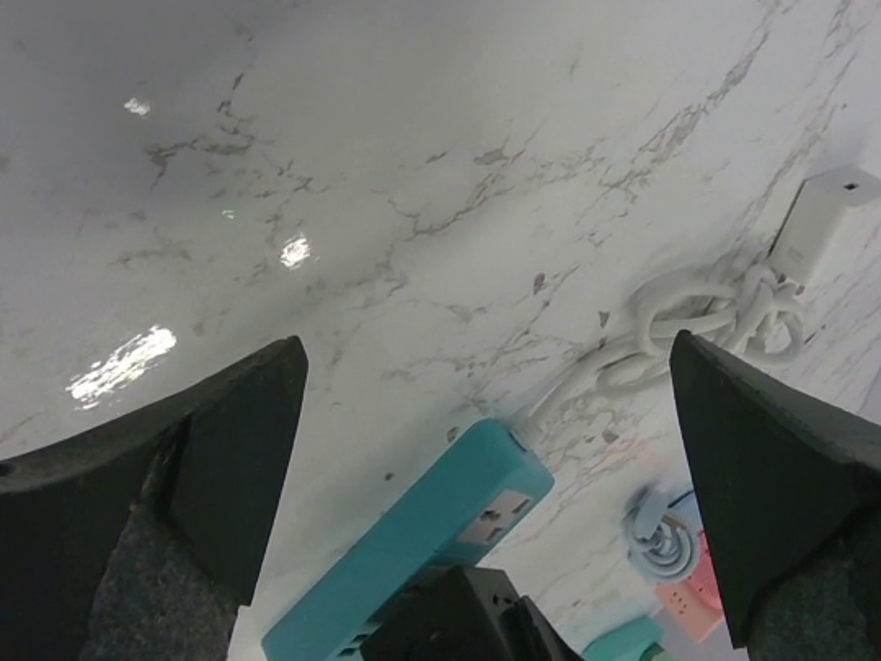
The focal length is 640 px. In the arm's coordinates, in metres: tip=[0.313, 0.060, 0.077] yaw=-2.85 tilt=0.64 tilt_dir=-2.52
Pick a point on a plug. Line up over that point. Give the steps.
Plug: pixel (844, 188)
Going straight down, the gripper lands at: (357, 217)
Offset right in the image ≈ 0.275 m
Offset up in the image ≈ -0.080 m (measured parallel to the ground, though from here the point appears above the landing spot)
Image right, in the arm's axes = (cos(yaw), sin(yaw)) = (cos(-2.85), sin(-2.85)) = (-0.958, -0.287)
Image up, in the arm's axes = (-sin(yaw), cos(yaw)) = (0.287, -0.958)
Move = offset right × image right + offset up × image up = 0.275 × (-0.958, -0.287) + (-0.080) × (0.287, -0.958) = (-0.286, -0.002) m
Target = tip + move = (0.313, 0.060) + (-0.286, -0.002) = (0.027, 0.058) m
Distance to move = √((-0.286)² + (-0.002)²) = 0.286 m
Lined up before moving (within 0.02 m)? 0.286 ≥ 0.02, so no
